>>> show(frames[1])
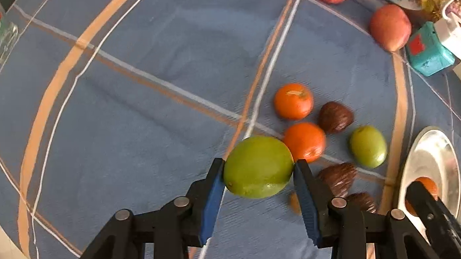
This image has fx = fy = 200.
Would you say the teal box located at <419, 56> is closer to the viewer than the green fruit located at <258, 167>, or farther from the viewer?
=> farther
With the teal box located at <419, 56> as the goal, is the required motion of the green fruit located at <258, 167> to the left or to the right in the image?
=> right
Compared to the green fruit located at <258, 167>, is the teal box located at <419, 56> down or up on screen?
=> up
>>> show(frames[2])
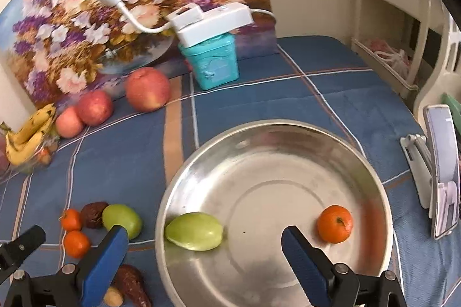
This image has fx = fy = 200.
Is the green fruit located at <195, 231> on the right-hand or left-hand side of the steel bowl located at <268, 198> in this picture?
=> left
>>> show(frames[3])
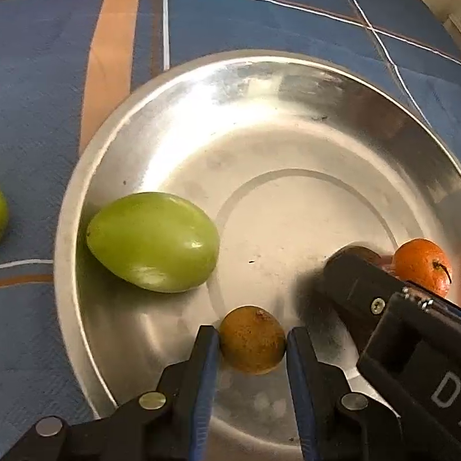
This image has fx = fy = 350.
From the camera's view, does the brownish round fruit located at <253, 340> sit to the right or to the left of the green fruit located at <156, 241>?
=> right
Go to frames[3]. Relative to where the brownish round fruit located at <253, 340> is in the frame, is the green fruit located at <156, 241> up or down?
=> up
